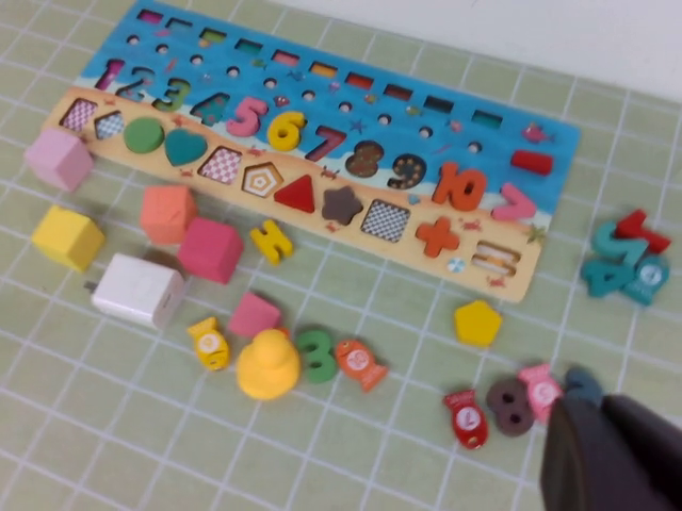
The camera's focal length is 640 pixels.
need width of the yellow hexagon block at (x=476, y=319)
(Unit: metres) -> 0.035
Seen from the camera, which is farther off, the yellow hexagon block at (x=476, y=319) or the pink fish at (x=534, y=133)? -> pink fish
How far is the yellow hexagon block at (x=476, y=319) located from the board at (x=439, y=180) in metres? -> 0.140
